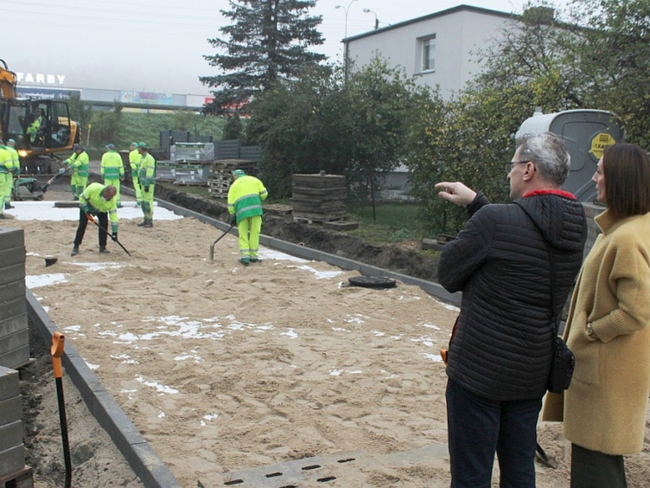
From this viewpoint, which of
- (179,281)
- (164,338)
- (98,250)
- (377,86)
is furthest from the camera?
(377,86)

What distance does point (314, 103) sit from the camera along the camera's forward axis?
59.2 ft

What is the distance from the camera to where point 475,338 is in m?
2.71

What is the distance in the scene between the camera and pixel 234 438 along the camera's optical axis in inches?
181

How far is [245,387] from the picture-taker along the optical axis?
561 centimetres

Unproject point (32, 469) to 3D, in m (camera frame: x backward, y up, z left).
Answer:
(-3.99, -1.28, 1.66)

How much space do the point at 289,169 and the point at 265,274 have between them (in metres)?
9.42

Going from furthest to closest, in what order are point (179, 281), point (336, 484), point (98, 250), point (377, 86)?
point (377, 86), point (98, 250), point (179, 281), point (336, 484)

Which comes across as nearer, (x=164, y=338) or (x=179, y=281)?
(x=164, y=338)

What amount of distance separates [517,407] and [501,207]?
2.58ft

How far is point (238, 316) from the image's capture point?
8043mm

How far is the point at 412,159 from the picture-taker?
41.6 feet

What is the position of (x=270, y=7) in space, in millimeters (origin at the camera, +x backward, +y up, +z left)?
(-29911, 10047, 2298)

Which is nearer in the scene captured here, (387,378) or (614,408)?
(614,408)

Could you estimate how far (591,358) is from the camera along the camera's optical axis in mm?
2765

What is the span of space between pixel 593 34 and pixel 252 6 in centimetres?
2282

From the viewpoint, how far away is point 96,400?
4.92m

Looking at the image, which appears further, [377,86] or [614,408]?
[377,86]

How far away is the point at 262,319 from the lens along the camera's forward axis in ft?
25.9

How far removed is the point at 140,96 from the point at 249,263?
216ft

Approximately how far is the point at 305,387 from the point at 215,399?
0.74m

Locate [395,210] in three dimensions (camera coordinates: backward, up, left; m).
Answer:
(-17.34, 0.82, -1.73)

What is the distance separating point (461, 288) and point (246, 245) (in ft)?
29.1
